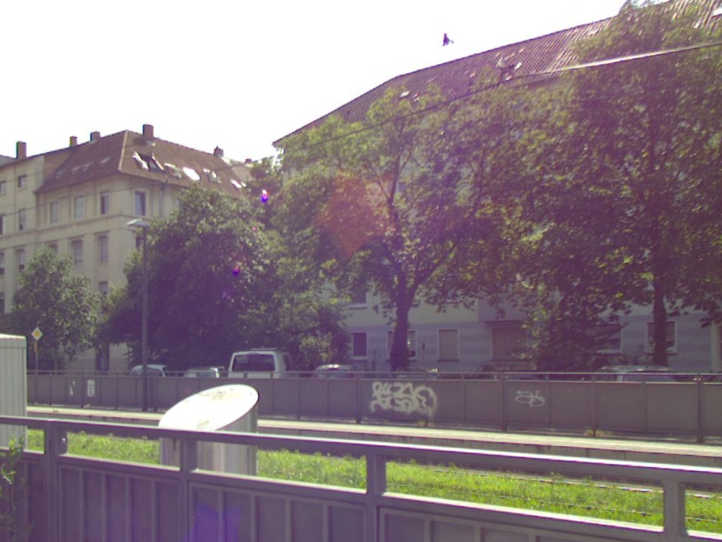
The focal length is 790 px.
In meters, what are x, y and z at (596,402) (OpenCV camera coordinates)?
(3.57, 2.01, 13.26)

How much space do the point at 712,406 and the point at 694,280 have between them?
17.0m

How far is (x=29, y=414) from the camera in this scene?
3452mm

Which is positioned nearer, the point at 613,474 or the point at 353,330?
the point at 613,474

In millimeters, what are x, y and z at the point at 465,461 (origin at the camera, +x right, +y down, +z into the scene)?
(1440, 2623, 11643)

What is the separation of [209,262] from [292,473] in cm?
2278

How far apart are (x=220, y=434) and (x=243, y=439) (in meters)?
0.53

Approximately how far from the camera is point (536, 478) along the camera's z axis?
402 inches

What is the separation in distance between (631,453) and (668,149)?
16510 millimetres

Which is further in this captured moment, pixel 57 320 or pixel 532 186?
pixel 57 320

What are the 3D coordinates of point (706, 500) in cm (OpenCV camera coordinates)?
(348, 231, 893)

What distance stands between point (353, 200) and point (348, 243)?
140cm

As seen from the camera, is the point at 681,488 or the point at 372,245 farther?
the point at 372,245

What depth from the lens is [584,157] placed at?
81.4 feet

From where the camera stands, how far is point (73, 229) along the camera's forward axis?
59.8 meters

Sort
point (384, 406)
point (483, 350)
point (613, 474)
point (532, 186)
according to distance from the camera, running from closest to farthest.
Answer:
point (613, 474)
point (384, 406)
point (532, 186)
point (483, 350)

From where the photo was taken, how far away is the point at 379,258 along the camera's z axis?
28.5m

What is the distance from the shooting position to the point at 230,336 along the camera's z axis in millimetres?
32231

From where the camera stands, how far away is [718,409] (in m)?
12.5

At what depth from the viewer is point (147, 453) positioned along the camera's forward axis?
1205 centimetres

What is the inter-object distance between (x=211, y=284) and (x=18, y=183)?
42222 mm

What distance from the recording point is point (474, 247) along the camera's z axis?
2830 cm

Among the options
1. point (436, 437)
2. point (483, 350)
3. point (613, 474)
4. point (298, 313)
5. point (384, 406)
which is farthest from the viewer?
point (483, 350)
